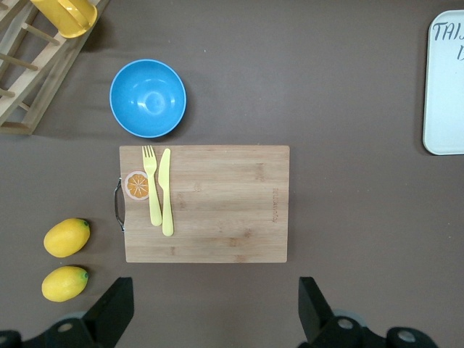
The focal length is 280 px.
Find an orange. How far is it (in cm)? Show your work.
Position in the image: (135, 183)
Edge pixels: (136, 171), (136, 199)
Size in pixels = 199 - 171 = 28 px
Physical size ≈ 5.6 cm
Distance = focal length × physical size / size in pixels = 280 × 5.6 / 28 = 56.0 cm
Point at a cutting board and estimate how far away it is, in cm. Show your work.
Position in the image: (229, 190)
Edge pixels: (125, 204), (287, 204)
Size in pixels = 287 - 125 = 162 px
Physical size ≈ 32.3 cm
Distance = focal length × physical size / size in pixels = 280 × 32.3 / 162 = 55.8 cm
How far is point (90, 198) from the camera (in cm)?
57.0
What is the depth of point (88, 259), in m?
0.588
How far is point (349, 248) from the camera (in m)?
0.584
